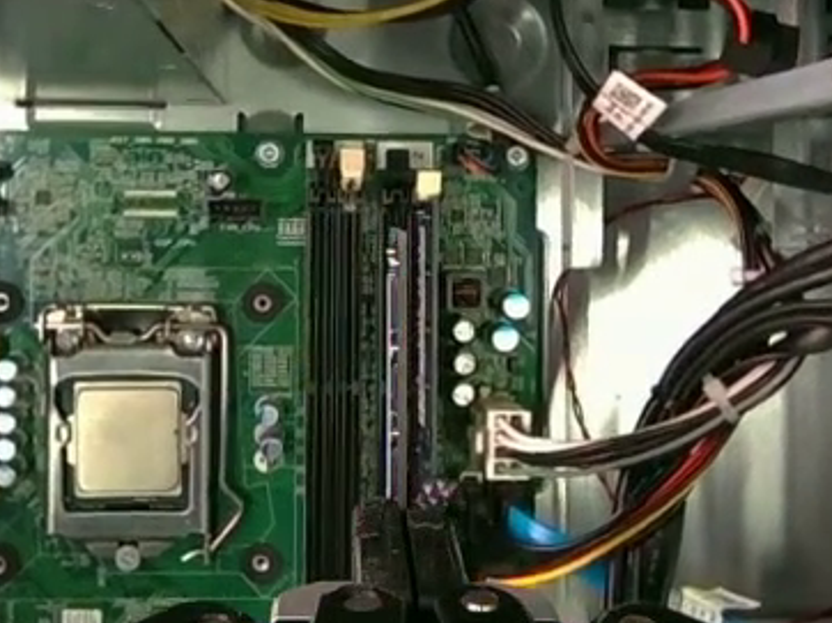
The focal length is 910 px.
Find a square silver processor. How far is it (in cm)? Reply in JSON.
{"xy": [125, 451], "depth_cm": 25.7}
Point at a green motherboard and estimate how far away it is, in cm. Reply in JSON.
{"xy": [58, 382], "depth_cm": 25.8}
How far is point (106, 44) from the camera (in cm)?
17.3
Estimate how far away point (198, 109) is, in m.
0.27
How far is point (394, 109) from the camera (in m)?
0.28
